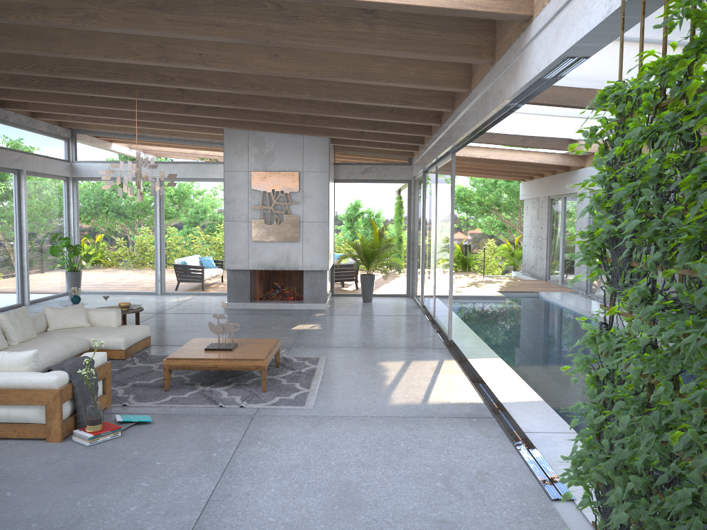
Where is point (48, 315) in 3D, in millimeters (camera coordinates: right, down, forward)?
(-3927, 654, 7888)

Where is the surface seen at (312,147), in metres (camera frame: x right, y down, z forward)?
(-0.79, -2.27, 11.79)

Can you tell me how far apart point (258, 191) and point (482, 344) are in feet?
17.9

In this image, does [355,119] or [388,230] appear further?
[388,230]

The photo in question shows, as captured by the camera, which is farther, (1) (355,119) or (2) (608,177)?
(1) (355,119)

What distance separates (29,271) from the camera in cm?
1243

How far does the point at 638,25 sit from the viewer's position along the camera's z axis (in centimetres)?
552

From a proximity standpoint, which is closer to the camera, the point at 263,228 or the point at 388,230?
the point at 263,228

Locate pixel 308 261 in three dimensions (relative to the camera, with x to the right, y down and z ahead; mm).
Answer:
(-869, -74, 11952)

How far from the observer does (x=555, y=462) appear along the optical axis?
4.48m

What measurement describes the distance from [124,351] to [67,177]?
7.99 meters

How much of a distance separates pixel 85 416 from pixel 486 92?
4.58 m

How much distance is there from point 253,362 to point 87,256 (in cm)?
824

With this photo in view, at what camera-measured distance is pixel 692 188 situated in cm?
205

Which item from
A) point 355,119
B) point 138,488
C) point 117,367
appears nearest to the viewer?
point 138,488

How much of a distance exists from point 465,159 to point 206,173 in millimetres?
6827

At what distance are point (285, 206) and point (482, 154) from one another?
229 inches

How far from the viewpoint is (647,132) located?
2368 mm

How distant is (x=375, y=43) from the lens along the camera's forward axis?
17.4 feet

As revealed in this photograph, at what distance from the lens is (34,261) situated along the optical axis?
1252 cm

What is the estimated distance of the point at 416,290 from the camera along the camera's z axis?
13239 millimetres

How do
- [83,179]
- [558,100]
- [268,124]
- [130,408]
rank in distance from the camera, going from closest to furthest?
[130,408] < [558,100] < [268,124] < [83,179]

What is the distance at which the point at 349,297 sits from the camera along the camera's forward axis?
551 inches
